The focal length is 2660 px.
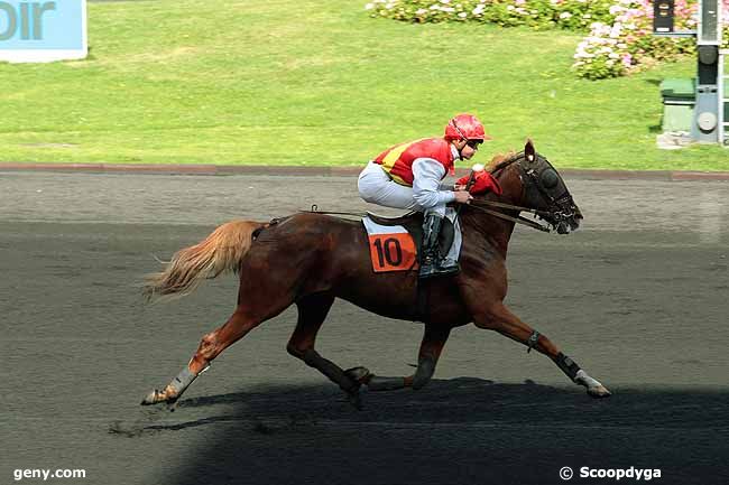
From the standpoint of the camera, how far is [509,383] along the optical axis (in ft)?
61.7

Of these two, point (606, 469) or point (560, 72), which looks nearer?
point (606, 469)

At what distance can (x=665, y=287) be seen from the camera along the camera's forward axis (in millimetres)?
25047

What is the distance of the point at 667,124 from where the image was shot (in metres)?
44.6

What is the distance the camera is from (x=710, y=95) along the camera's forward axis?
42312mm

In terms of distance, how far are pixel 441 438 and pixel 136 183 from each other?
22.0 meters

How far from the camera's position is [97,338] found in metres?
21.3

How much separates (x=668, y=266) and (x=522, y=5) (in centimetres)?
3355

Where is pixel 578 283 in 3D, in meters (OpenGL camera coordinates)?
(2.03, -0.39, -25.33)

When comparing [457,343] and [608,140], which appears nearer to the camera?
[457,343]

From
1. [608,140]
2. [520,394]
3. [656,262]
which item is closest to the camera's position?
[520,394]

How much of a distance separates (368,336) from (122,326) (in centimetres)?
219

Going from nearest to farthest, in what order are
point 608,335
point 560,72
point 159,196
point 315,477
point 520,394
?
1. point 315,477
2. point 520,394
3. point 608,335
4. point 159,196
5. point 560,72

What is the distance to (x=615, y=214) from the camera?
1304 inches

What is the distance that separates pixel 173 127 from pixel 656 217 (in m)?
16.9

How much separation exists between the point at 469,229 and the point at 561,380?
5.60 feet

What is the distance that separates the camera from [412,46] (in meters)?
58.0

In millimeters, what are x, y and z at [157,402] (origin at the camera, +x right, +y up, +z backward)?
(-1328, -1029, -17094)

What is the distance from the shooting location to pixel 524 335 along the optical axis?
1741 centimetres

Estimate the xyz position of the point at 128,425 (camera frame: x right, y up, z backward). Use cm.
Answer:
(-150, -116, -1689)

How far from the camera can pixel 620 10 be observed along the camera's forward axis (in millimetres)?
54375

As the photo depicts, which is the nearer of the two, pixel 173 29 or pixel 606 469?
pixel 606 469

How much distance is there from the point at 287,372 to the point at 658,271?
7919 mm
